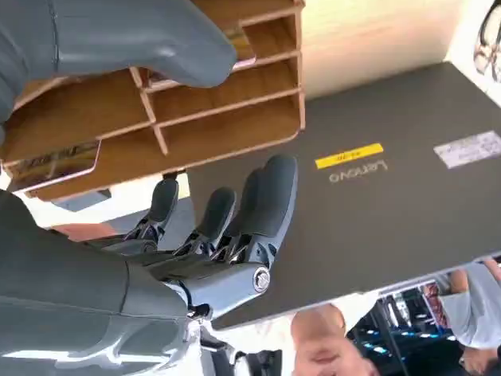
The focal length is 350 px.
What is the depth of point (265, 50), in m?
0.207
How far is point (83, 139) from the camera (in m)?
0.216
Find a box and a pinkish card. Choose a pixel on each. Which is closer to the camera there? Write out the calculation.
Box: at (232, 125), depth ≈ 24.5 cm
Pinkish card: at (52, 164), depth ≈ 20.5 cm
Comparison: 20.5 < 24.5
Answer: pinkish card
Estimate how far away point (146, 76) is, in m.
0.207
